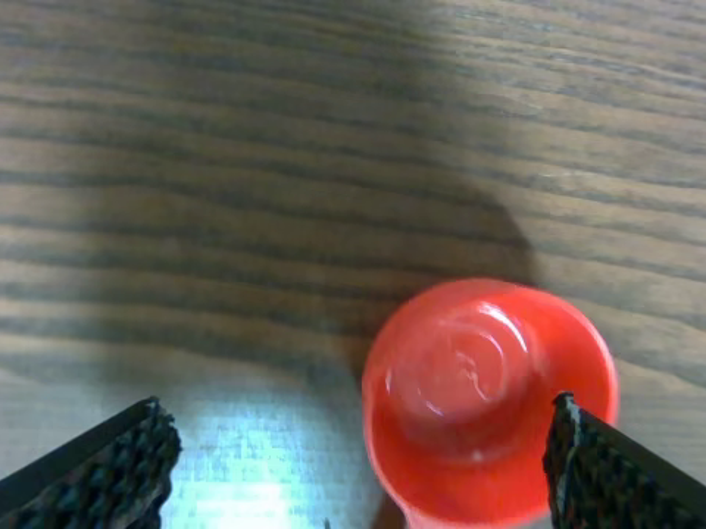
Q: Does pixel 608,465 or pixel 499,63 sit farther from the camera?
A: pixel 499,63
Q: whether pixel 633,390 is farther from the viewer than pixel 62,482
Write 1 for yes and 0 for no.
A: 1
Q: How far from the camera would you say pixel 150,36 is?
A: about 134 millimeters
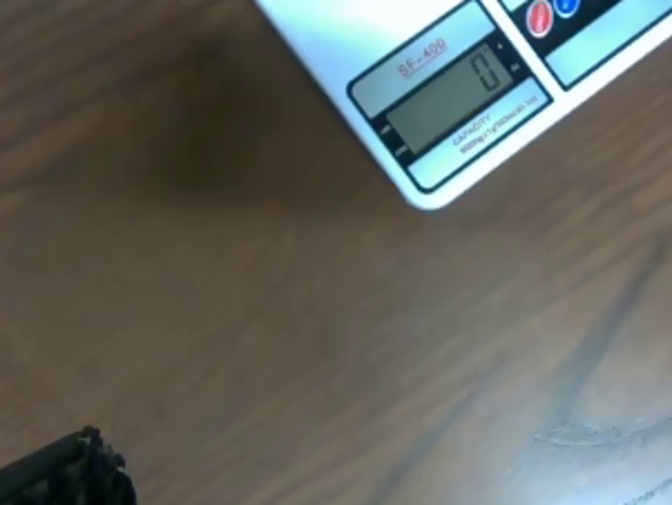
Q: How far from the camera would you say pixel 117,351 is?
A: about 320 millimeters
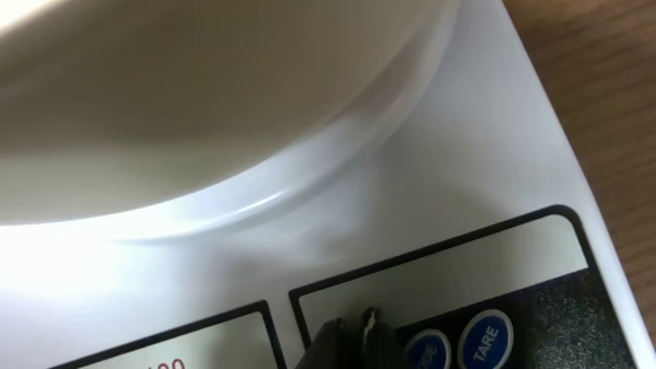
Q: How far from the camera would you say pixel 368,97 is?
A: about 101 millimeters
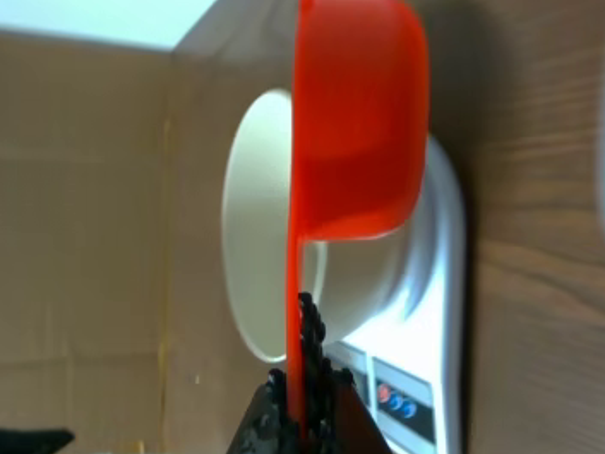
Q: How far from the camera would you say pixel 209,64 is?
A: about 832 millimeters
